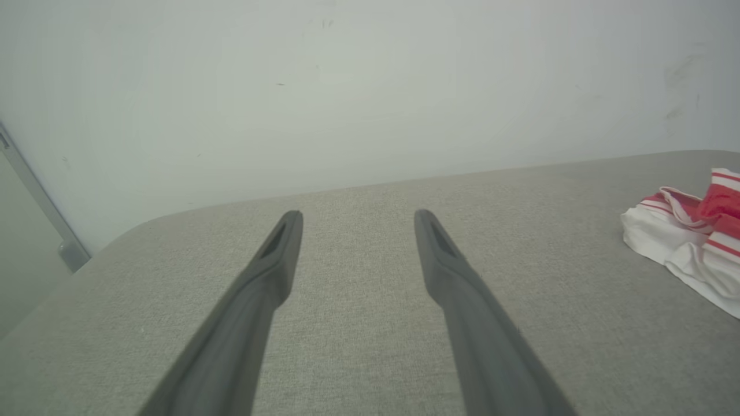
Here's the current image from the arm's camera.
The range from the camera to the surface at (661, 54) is 0.54 m.
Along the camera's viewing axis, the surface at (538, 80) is 0.55 m out.
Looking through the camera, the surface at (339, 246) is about 0.32 m away.
